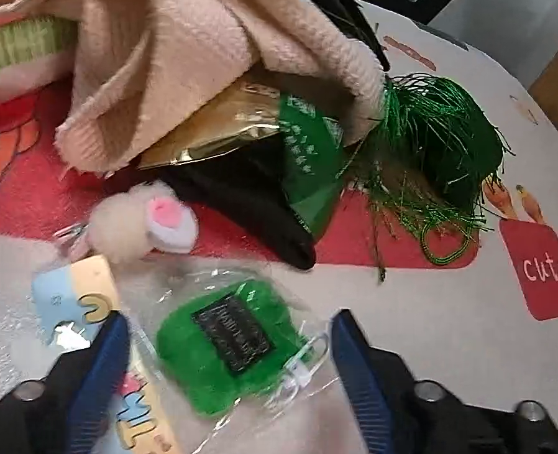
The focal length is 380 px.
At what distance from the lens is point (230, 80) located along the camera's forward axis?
134 mm

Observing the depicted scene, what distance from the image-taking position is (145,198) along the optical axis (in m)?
0.127

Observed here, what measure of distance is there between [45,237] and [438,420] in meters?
0.143

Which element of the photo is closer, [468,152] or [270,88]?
[270,88]

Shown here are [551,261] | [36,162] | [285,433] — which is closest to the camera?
[285,433]

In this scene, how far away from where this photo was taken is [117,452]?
0.098 m

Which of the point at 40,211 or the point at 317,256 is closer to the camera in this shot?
the point at 40,211

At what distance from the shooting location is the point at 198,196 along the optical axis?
14.2cm

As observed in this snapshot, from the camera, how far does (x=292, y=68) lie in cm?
14.1

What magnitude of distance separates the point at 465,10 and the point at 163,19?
3.815ft

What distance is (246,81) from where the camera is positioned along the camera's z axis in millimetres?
146

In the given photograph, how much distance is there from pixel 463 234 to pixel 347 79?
124 millimetres

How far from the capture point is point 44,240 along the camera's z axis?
128 millimetres

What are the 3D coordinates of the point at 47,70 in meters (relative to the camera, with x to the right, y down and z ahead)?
(-0.107, -0.074, 0.145)

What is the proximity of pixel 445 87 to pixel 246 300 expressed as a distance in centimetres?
17.1

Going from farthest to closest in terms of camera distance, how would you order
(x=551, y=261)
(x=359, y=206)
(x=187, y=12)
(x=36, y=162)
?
(x=551, y=261)
(x=359, y=206)
(x=36, y=162)
(x=187, y=12)

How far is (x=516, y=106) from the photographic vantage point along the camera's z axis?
39.4 centimetres

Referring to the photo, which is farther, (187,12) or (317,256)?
(317,256)

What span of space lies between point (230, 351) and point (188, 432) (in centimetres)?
3.3

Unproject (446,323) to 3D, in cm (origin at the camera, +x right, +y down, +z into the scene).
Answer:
(8.4, 4.7, 17.3)

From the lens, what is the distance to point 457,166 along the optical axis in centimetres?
20.2

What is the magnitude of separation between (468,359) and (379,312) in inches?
2.27

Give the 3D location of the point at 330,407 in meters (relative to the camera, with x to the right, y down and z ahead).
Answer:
(0.021, 0.068, 0.133)
